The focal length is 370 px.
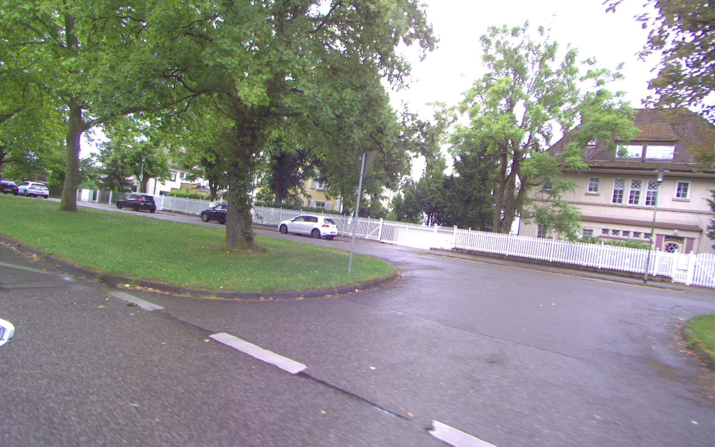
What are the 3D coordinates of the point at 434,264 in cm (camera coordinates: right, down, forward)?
(298, 118, 1444)

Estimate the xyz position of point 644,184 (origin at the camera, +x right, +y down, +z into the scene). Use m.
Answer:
(19.63, -3.27, 25.24)

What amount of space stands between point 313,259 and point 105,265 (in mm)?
5308

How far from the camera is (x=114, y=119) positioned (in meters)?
8.25

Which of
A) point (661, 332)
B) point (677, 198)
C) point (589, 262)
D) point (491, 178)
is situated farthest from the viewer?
point (491, 178)

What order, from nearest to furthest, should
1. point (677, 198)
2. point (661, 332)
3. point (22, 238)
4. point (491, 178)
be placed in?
point (661, 332) → point (22, 238) → point (677, 198) → point (491, 178)

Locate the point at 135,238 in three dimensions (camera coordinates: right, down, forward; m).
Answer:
(-7.20, 0.16, 11.82)

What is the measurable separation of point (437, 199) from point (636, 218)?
13.9 metres

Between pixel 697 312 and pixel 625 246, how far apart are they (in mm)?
13534

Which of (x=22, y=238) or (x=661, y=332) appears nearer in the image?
(x=661, y=332)

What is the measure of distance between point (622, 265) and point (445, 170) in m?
16.1

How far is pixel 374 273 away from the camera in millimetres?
10090

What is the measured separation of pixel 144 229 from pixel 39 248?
6.04 meters

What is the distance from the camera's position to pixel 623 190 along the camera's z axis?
25.9 metres

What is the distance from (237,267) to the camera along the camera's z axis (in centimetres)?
902

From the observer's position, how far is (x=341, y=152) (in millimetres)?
12442

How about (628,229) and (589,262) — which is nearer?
(589,262)

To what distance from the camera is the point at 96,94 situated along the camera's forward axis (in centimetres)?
804

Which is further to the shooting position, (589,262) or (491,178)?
(491,178)

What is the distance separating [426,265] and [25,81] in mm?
21438

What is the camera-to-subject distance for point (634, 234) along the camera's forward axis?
25327 millimetres

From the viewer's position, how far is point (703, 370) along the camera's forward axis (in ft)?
17.3

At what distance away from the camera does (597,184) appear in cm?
2734
